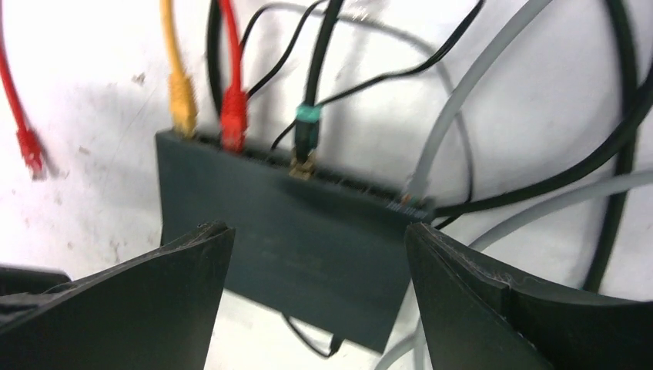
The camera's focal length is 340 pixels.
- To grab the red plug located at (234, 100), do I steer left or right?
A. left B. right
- A
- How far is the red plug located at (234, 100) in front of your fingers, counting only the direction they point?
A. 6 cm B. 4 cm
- A
